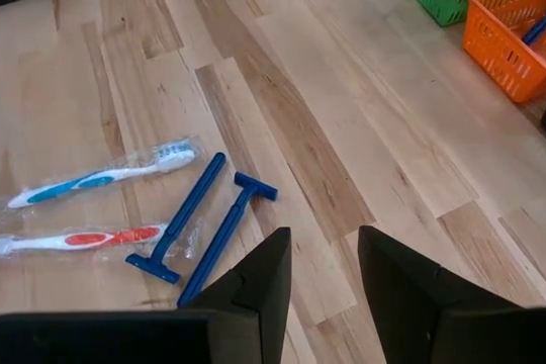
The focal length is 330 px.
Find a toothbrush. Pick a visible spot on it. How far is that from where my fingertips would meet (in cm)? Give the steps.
Where the fingertips would meet: pixel (330, 237), depth ≈ 10.9 cm
Toothbrush: pixel (176, 153), depth ≈ 28.9 cm
Forward = object depth − fingertip depth = 28.9 − 10.9 = 18.0 cm
Right of the fingertips ≈ -11.9 cm
Down from the fingertips ≈ -4.4 cm
Straight-line distance = √(forward² + right² + down²) = √(18.0² + (-11.9)² + (-4.4)²) = 22.0 cm
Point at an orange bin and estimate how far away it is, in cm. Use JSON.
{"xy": [522, 66], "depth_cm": 28.0}
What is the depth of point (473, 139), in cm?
29.7
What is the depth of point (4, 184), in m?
0.294
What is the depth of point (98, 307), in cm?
24.2
